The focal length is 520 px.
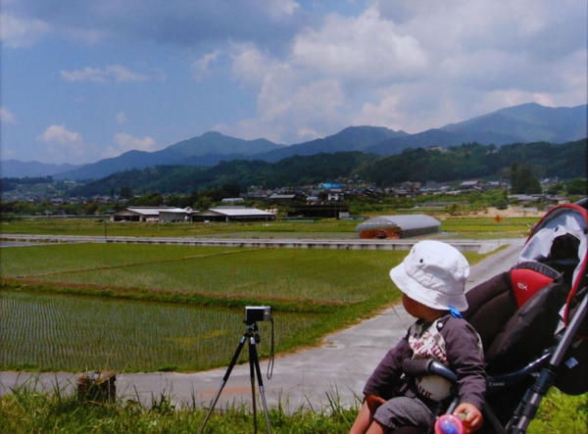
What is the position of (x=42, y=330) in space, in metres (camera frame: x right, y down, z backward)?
(-4.15, 1.87, -8.61)

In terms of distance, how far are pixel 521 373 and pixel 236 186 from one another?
634cm

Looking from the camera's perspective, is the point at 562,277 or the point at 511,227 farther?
the point at 511,227

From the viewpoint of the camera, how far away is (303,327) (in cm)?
817

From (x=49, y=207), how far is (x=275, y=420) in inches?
382

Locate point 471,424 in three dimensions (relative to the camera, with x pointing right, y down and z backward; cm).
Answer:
(61, 71, -179)

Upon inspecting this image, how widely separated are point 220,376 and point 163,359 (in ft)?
5.10

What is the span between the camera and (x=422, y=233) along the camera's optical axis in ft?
47.9

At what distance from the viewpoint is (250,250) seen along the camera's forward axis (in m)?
21.7

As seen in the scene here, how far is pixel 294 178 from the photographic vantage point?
9.02 metres

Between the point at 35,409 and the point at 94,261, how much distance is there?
1496cm

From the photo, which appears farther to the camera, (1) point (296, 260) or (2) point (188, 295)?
(1) point (296, 260)

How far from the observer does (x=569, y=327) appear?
2.19 metres

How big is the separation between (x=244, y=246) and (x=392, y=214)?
14.1 metres

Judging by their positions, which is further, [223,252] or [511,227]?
[223,252]

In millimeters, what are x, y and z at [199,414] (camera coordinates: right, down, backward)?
(-636, 1332, -3512)

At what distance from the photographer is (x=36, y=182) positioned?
43.5 feet

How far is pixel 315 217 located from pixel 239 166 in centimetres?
245

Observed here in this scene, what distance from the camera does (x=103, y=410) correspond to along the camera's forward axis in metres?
3.48

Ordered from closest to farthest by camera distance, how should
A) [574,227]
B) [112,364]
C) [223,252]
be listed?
[574,227], [112,364], [223,252]

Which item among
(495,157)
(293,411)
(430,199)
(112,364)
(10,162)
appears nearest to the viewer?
(293,411)

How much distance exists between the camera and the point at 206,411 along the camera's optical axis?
12.0 ft

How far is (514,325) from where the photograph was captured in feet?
7.07
